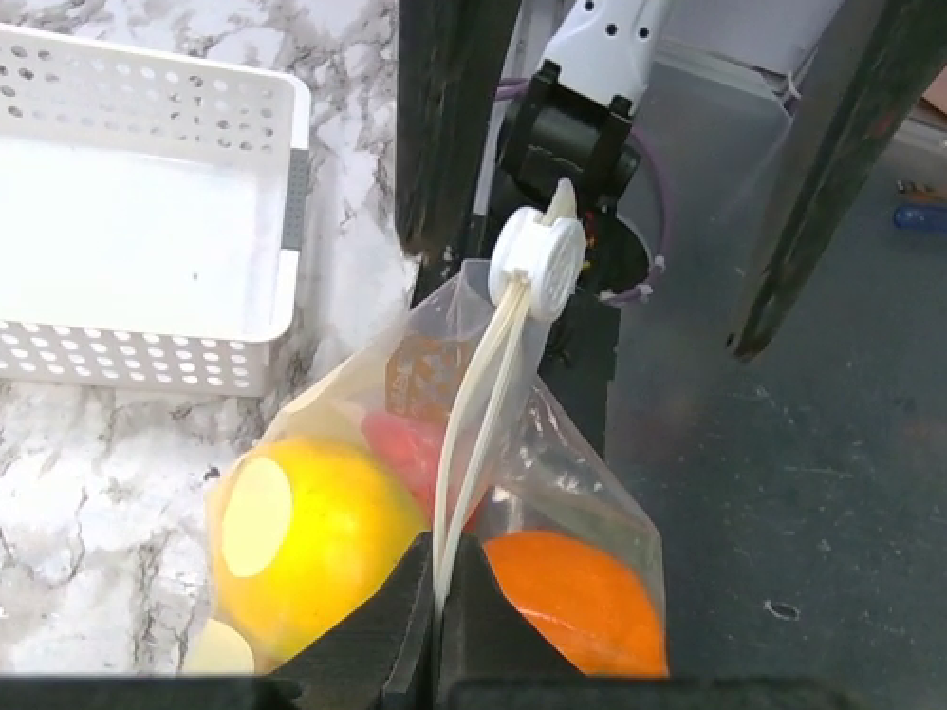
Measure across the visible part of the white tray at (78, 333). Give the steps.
Physical size ≈ 21.5 cm
Opposite edges: (65, 382), (93, 43)
Size in the image = √((93 - 65)² + (382 - 43)²) = 340 px
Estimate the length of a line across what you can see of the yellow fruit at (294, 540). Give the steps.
Physical size ≈ 5.0 cm
Opposite edges: (223, 612), (374, 460)
Size in the image = √((374 - 223)² + (612 - 460)²) = 214 px
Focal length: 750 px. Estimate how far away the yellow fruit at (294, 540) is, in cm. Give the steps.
Depth = focal length · physical size / size in the image = 750 · 5.0 / 214 = 17.5 cm
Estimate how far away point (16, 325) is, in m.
0.380
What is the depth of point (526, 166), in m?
0.465
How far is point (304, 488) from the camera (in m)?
0.171
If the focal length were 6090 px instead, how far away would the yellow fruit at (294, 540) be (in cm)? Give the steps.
Depth = focal length · physical size / size in the image = 6090 · 5.0 / 214 = 142.3 cm
